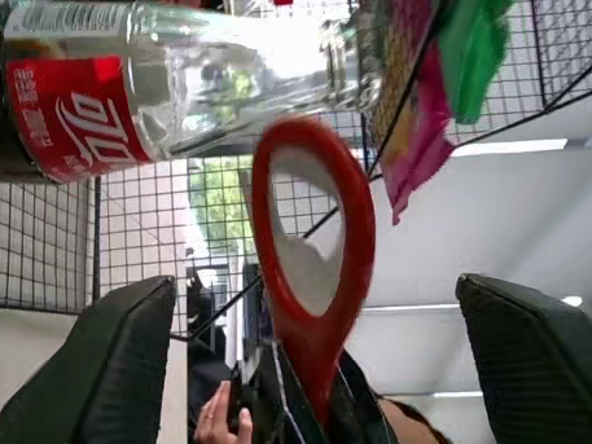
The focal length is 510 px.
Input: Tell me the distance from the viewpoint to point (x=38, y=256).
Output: 282mm
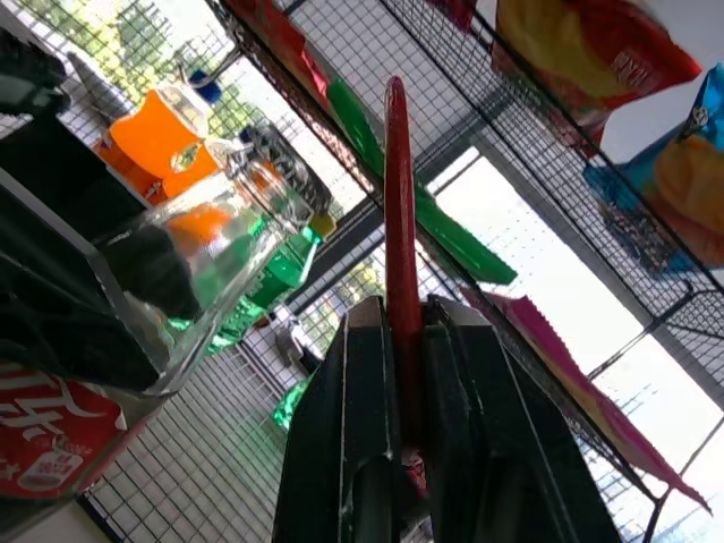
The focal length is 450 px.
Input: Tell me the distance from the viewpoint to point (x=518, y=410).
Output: 63mm
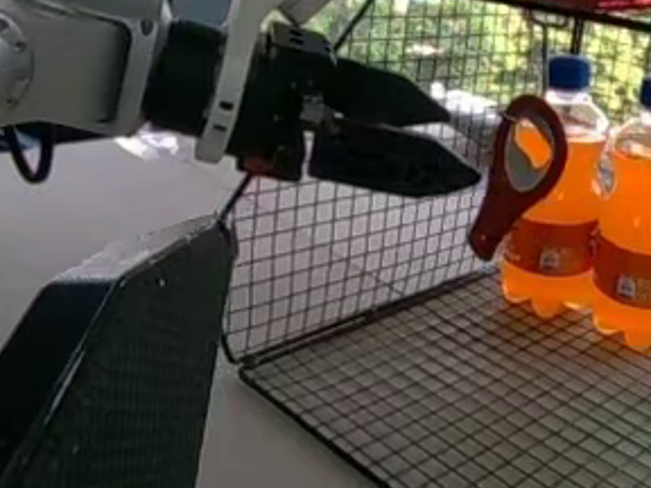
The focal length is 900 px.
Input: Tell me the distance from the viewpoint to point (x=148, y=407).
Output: 82mm
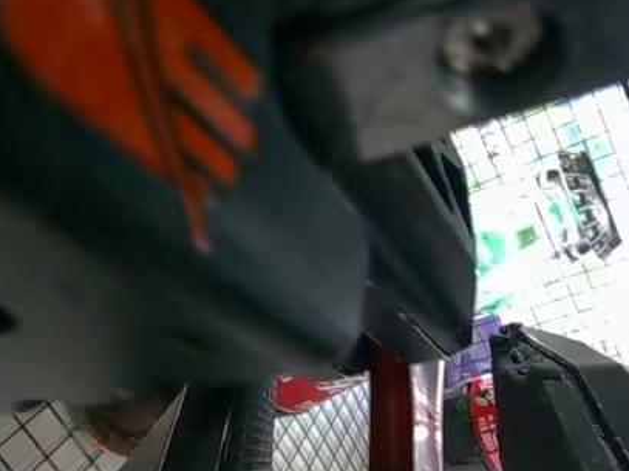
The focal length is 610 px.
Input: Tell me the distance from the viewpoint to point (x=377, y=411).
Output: 84mm
